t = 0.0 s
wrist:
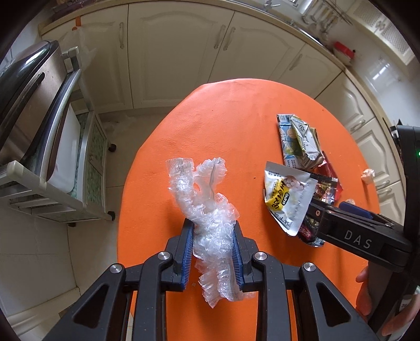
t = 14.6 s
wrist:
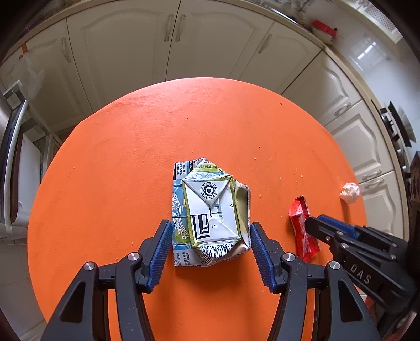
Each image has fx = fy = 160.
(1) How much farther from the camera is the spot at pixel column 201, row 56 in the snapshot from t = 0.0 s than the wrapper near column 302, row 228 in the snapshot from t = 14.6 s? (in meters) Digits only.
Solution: 0.507
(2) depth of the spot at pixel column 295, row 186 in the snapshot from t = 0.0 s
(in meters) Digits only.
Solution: 0.141
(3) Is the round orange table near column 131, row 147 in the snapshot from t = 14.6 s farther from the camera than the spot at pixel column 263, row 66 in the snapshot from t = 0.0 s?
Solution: No
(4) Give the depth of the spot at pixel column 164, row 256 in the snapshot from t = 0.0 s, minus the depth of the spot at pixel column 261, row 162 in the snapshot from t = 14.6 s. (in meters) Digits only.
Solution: -0.097
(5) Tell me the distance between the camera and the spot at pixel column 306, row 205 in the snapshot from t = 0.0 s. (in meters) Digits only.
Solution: 0.130
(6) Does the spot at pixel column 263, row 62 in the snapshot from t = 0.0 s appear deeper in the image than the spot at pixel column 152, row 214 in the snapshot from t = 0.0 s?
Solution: Yes
